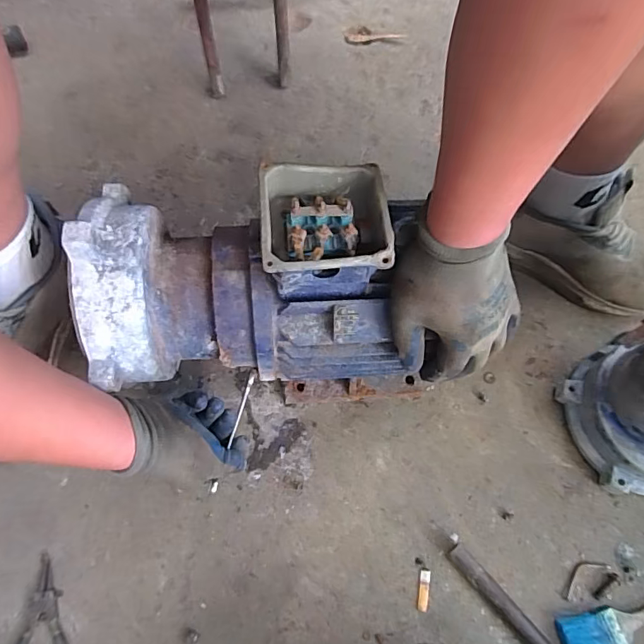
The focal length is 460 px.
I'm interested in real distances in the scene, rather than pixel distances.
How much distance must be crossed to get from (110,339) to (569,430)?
20.48 inches

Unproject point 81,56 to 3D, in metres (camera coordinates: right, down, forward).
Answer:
(-0.374, -0.406, 0.760)

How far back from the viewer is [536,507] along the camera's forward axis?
20.21 inches

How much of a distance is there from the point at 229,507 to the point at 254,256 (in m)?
0.281

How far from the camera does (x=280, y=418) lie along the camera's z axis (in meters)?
0.545

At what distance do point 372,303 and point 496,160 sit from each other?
6.32 inches

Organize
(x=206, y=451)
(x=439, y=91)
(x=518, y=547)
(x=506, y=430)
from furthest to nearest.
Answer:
1. (x=439, y=91)
2. (x=506, y=430)
3. (x=518, y=547)
4. (x=206, y=451)

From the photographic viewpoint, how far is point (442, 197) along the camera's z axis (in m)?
0.344

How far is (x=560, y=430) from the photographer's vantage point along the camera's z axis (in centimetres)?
55.5

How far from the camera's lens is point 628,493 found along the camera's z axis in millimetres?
515

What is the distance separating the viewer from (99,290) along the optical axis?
0.398 metres

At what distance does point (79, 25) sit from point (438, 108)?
593 mm

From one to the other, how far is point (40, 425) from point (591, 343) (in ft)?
2.034

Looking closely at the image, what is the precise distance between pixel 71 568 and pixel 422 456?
40.7cm

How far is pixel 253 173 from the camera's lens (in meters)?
0.711

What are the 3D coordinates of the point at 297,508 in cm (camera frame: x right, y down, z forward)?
(-2.8, 21.3, 50.3)

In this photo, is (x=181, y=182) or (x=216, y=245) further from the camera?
(x=181, y=182)

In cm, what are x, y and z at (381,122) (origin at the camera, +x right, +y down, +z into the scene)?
(9.1, -30.5, 75.7)

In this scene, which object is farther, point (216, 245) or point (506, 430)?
point (506, 430)

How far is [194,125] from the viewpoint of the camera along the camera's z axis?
73.1 cm

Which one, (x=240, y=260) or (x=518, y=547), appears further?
(x=518, y=547)

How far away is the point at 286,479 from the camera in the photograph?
0.516 meters

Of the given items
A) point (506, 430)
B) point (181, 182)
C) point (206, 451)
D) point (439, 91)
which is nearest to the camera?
point (206, 451)
